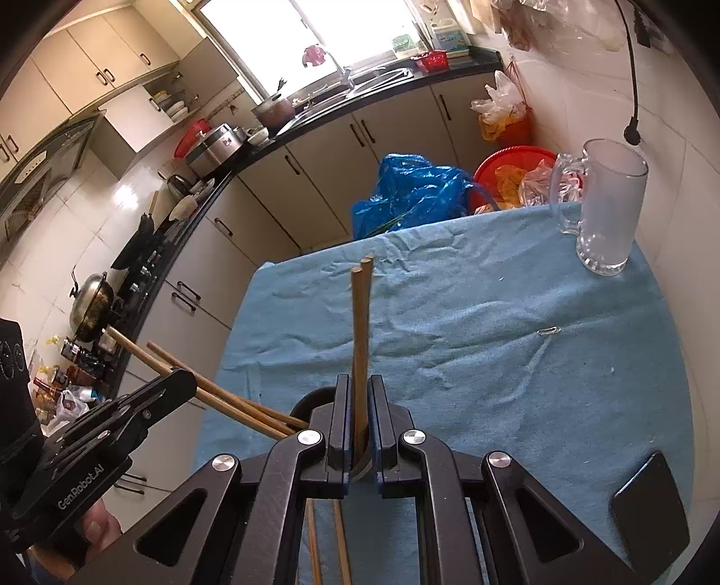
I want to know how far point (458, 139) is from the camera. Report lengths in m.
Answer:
1.012 metres from the camera.
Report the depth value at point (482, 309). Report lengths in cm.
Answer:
About 30.1 centimetres from the camera.
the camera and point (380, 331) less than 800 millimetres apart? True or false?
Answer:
true
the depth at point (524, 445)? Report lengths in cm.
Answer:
Close to 20.4 centimetres.
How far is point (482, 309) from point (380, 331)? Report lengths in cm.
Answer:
About 13.1 centimetres apart.
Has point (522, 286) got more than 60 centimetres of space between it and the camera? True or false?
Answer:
false
